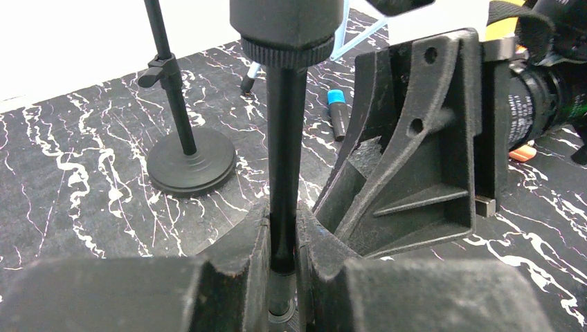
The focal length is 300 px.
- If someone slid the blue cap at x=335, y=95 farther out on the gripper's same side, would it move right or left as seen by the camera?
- Right
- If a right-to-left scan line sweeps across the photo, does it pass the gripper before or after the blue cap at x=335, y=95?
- After
